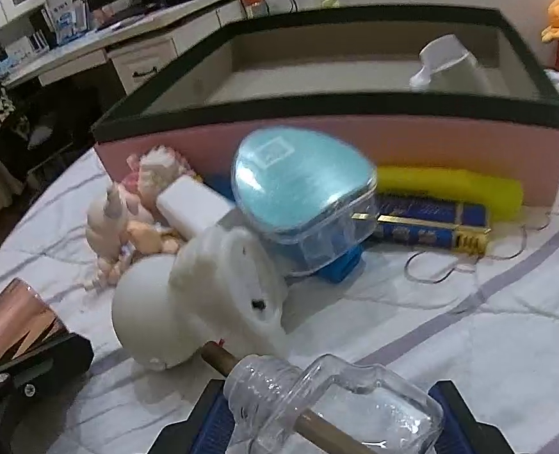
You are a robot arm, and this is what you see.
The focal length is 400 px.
Tell me the distance from the viewpoint to point [81, 3].
171.4 cm or so.
Out of point [415, 127] and point [45, 148], which one is the farther away?
Point [45, 148] is the farther one.
From this vantage point, how far off is point [129, 388]?
The depth is 15.0 cm.
How far off is point [453, 240] from whoever took this picture?
16.4 cm, roughly.
